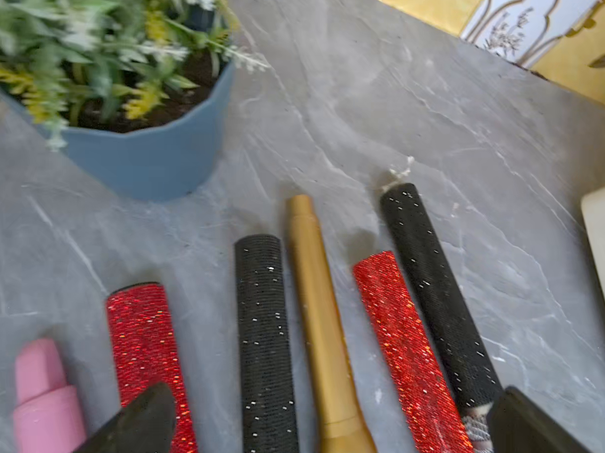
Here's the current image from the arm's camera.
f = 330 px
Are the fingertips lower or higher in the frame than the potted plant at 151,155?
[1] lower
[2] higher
[1] lower
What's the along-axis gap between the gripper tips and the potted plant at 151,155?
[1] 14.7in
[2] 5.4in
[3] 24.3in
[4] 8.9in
[2] 5.4in
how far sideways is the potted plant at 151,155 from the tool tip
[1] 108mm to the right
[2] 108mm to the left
[2] 108mm to the left
